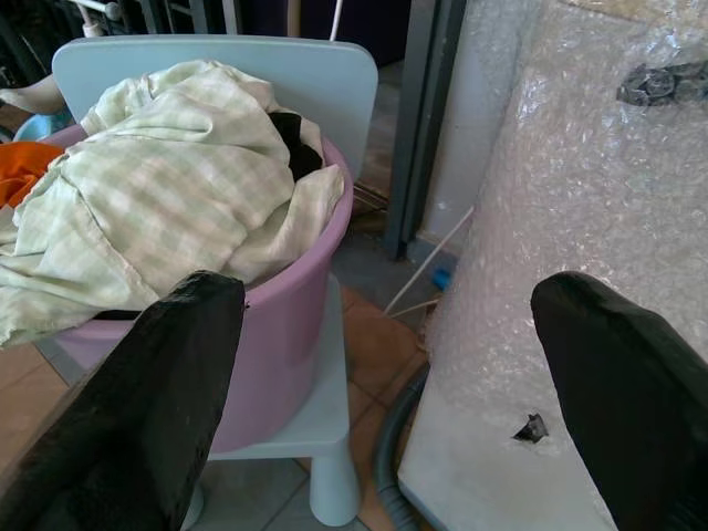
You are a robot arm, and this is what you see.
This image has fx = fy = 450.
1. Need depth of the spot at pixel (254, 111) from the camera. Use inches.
Estimated at 15 in.
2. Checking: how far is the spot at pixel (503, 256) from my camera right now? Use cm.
I'd estimate 30 cm.
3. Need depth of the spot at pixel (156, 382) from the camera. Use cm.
Its depth is about 6 cm.
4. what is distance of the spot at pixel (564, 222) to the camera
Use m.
Estimated at 0.26 m.
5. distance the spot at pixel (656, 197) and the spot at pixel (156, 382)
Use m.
approx 0.24 m
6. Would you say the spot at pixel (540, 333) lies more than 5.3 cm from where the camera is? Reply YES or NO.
YES.
